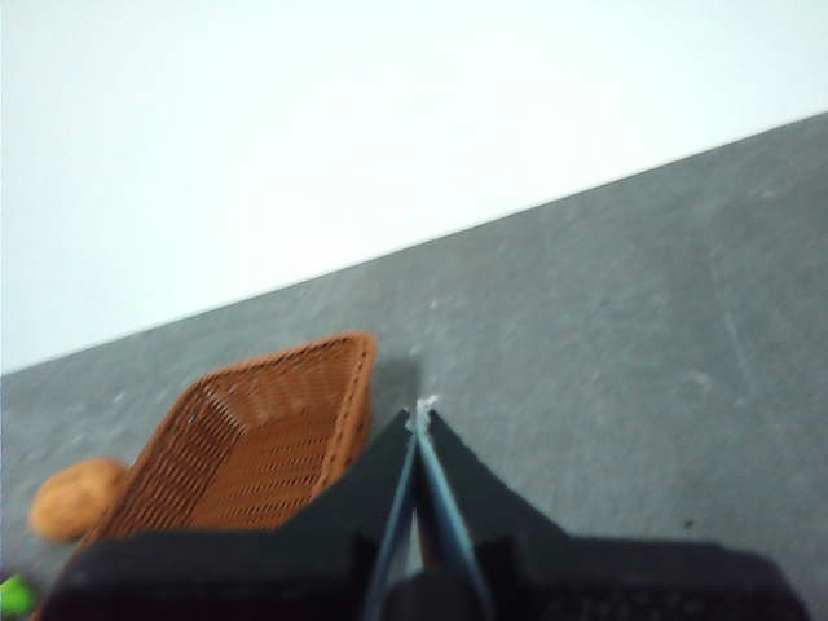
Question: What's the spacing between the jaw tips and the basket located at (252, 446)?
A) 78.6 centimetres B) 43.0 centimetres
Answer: B

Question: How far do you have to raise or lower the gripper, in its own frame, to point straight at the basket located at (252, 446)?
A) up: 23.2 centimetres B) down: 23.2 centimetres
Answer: B

